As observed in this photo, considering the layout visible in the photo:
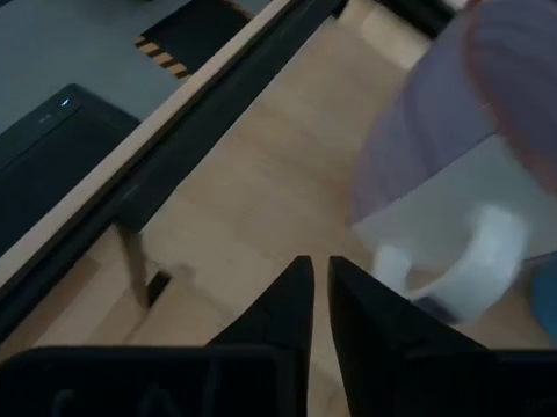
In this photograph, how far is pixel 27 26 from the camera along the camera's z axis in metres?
1.299

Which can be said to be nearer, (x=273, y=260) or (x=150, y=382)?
(x=150, y=382)

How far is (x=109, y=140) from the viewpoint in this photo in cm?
68.7

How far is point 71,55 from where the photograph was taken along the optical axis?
4.277ft

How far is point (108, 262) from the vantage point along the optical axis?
0.287 meters

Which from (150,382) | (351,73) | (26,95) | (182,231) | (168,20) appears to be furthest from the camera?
(168,20)

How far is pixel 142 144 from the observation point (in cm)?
31.5

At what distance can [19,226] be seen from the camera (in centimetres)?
58.1

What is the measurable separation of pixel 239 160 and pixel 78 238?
16.0cm

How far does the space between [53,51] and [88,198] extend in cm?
129.2

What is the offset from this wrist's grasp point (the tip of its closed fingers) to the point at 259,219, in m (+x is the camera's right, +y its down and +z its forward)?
(-0.023, -0.015, 0.065)

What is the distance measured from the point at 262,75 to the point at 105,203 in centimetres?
16.1

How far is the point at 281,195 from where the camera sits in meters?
0.183

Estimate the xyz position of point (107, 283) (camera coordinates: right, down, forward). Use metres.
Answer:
(-0.126, 0.055, 0.281)

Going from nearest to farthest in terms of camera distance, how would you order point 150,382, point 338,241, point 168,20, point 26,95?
1. point 150,382
2. point 338,241
3. point 26,95
4. point 168,20

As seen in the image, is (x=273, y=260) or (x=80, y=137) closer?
(x=273, y=260)

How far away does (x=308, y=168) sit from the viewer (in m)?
0.194

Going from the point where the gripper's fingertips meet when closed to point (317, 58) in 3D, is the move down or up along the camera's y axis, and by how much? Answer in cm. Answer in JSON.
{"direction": "up", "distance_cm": 11.1}

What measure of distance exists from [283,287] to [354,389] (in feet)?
0.090

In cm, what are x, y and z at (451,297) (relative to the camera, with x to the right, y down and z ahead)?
(5.1, 2.6, 10.7)

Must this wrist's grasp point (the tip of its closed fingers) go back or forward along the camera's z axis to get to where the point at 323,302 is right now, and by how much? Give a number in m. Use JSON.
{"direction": "forward", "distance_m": 0.059}

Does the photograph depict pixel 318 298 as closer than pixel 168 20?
Yes

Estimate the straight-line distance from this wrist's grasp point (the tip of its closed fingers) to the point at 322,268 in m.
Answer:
0.067

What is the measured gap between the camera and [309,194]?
18.8 centimetres

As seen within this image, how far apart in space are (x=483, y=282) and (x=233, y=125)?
0.132 meters

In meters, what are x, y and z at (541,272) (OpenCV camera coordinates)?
(0.146, 0.036, 0.202)

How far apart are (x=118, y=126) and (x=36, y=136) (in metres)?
0.132
